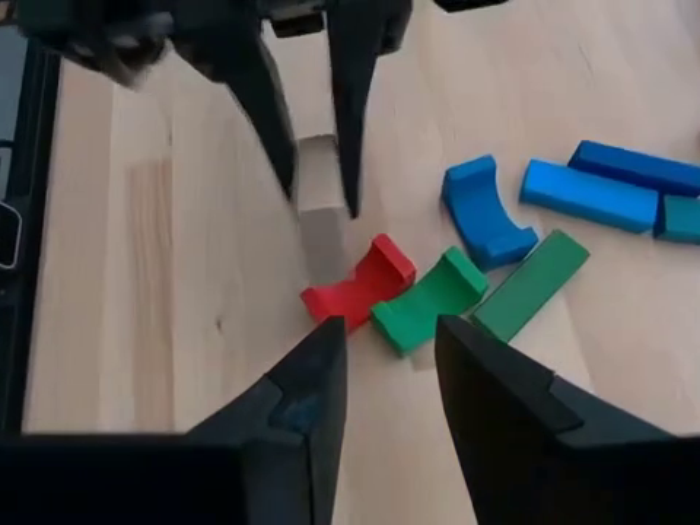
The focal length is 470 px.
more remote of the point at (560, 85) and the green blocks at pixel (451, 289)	The point at (560, 85).
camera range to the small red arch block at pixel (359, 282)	28.1cm.
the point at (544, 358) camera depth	26.8cm.
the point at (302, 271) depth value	29.9cm.
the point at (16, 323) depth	29.8cm.
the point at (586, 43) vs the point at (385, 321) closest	The point at (385, 321).
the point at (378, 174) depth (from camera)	31.8cm.
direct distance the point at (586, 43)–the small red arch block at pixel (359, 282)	24.5cm.
